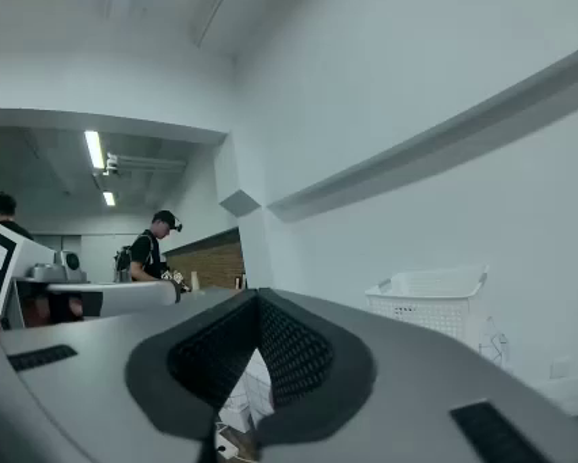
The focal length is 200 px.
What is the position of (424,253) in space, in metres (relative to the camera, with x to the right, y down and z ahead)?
(0.650, 0.122, 0.938)

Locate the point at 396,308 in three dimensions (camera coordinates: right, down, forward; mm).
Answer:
(339, 249, 625)

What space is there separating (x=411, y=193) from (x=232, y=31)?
6.886 ft

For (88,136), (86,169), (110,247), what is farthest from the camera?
(110,247)

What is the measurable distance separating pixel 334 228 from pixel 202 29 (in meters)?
2.12

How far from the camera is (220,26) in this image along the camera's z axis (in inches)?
49.65

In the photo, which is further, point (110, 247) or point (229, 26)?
point (110, 247)

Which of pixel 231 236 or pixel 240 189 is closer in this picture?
pixel 240 189

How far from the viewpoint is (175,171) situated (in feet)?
10.87

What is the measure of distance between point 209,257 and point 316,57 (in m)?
2.83

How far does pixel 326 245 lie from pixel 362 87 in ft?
3.12

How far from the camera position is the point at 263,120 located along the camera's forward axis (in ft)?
4.75

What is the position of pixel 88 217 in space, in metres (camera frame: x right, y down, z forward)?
(-5.357, -0.121, 4.065)

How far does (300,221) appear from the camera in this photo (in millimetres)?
1515

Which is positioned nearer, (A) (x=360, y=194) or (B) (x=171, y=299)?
(B) (x=171, y=299)

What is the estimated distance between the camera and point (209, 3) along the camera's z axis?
42.73 inches

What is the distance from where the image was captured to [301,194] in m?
1.40

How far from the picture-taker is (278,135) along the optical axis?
4.409 feet

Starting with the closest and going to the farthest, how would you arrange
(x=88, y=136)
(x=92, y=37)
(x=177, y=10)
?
(x=92, y=37) < (x=177, y=10) < (x=88, y=136)

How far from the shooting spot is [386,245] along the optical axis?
107.7cm

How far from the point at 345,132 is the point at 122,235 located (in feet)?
20.30

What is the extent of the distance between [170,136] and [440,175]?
1.82m

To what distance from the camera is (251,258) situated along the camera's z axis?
1696 mm
